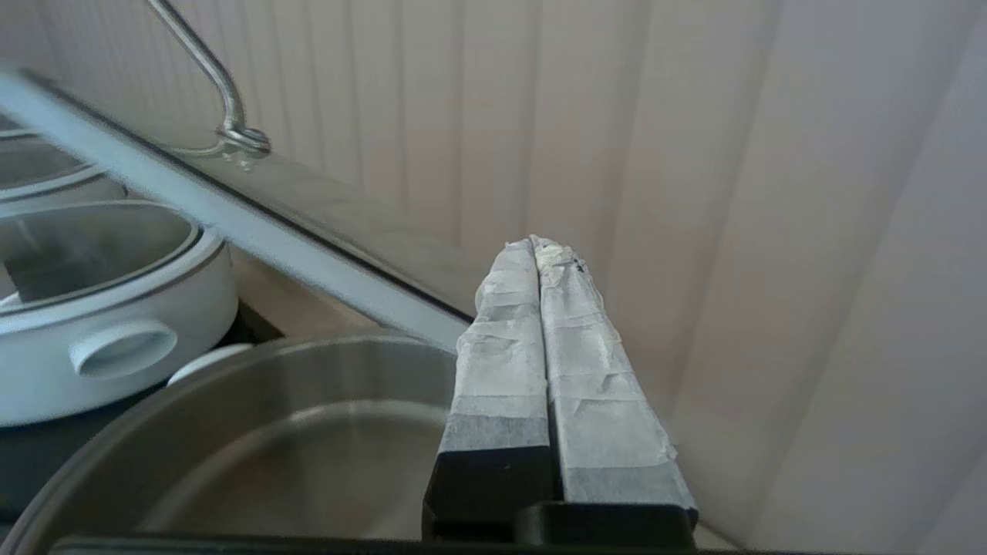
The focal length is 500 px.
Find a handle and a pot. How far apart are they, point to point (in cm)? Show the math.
Handle: pixel (125, 348), depth ≈ 47.6 cm
Pot: pixel (279, 448), depth ≈ 41.6 cm
Gap across the image ≈ 19.1 cm
Depth gap = 47.6 − 41.6 = 6.0 cm
Total distance = √(gap across the image² + depth gap²) = √(19.1² + 6.0²) = 20.0 cm
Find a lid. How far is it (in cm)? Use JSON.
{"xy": [80, 247], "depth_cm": 65.9}
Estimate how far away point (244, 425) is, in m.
0.41
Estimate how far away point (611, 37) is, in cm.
29.9
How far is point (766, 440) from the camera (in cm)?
31.8
